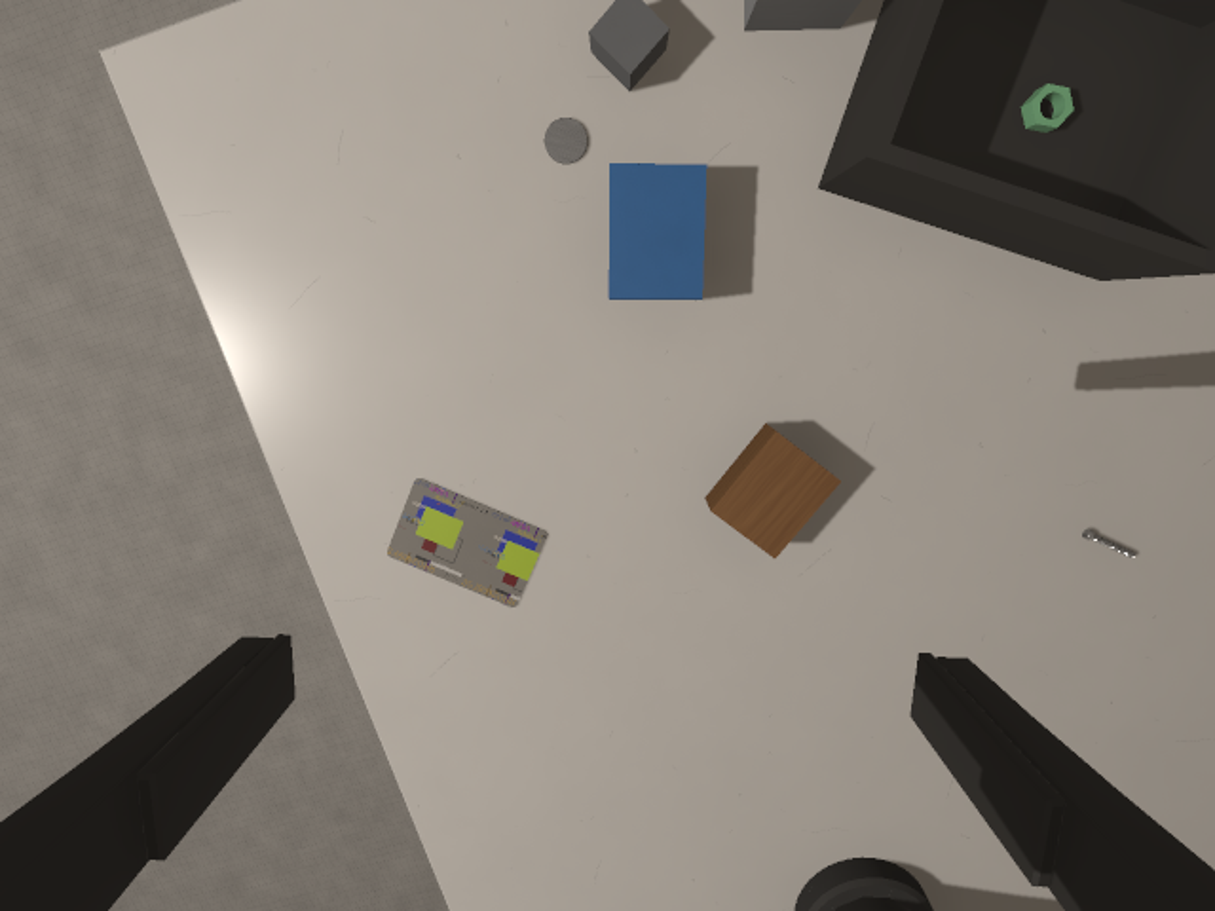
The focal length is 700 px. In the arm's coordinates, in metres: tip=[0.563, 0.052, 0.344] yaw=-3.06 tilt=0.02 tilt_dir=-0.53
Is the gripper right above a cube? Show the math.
Cube: pixel (629, 40)
Going straight down, the gripper lands at: (618, 416)
Offset right in the picture ~ -0.002 m
Offset up in the picture ~ 0.190 m
Picture right, in the arm's axes = (cos(yaw), sin(yaw)) = (cos(-3.06), sin(-3.06)) = (-0.997, -0.082)
Picture up, in the arm's axes = (-sin(yaw), cos(yaw)) = (0.082, -0.997)
Move = offset right * picture right + offset up * picture up = -0.002 * (-0.997, -0.082) + 0.190 * (0.082, -0.997) = (0.018, -0.189) m
Goal = tip + move = (0.563, 0.052) + (0.018, -0.189) = (0.581, -0.137) m
Distance to move = sqrt(0.018**2 + (-0.189)**2) = 0.190 m
Lined up (within 0.02 m)? 0.190 >= 0.02, so no
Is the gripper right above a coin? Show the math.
Coin: pixel (566, 141)
Going straight down, the gripper lands at: (618, 416)
Offset right in the picture ~ -0.033 m
Offset up in the picture ~ 0.148 m
Picture right, in the arm's axes = (cos(yaw), sin(yaw)) = (cos(-3.06), sin(-3.06)) = (-0.997, -0.082)
Picture up, in the arm's axes = (-sin(yaw), cos(yaw)) = (0.082, -0.997)
Move = offset right * picture right + offset up * picture up = -0.033 * (-0.997, -0.082) + 0.148 * (0.082, -0.997) = (0.045, -0.145) m
Goal = tip + move = (0.563, 0.052) + (0.045, -0.145) = (0.608, -0.093) m
Distance to move = sqrt(0.045**2 + (-0.145)**2) = 0.152 m
Lined up (within 0.02 m)? 0.152 >= 0.02, so no
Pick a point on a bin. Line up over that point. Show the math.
Bin: pixel (1090, 160)
Going straight down, the gripper lands at: (618, 416)
Offset right in the picture ~ 0.245 m
Offset up in the picture ~ 0.147 m
Picture right, in the arm's axes = (cos(yaw), sin(yaw)) = (cos(-3.06), sin(-3.06)) = (-0.997, -0.082)
Picture up, in the arm's axes = (-sin(yaw), cos(yaw)) = (0.082, -0.997)
Move = offset right * picture right + offset up * picture up = 0.245 * (-0.997, -0.082) + 0.147 * (0.082, -0.997) = (-0.232, -0.167) m
Goal = tip + move = (0.563, 0.052) + (-0.232, -0.167) = (0.331, -0.115) m
Distance to move = sqrt((-0.232)**2 + (-0.167)**2) = 0.286 m
Lined up to begin with (within 0.02 m)? 0.286 >= 0.02, so no
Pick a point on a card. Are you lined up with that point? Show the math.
Card: pixel (466, 543)
Going straight down, the gripper lands at: (618, 416)
Offset right in the picture ~ -0.090 m
Offset up in the picture ~ -0.081 m
Picture right, in the arm's axes = (cos(yaw), sin(yaw)) = (cos(-3.06), sin(-3.06)) = (-0.997, -0.082)
Picture up, in the arm's axes = (-sin(yaw), cos(yaw)) = (0.082, -0.997)
Move = offset right * picture right + offset up * picture up = -0.090 * (-0.997, -0.082) + (-0.081) * (0.082, -0.997) = (0.083, 0.088) m
Goal = tip + move = (0.563, 0.052) + (0.083, 0.088) = (0.646, 0.140) m
Distance to move = sqrt(0.083**2 + 0.088**2) = 0.121 m
Lined up (within 0.02 m)? 0.121 >= 0.02, so no
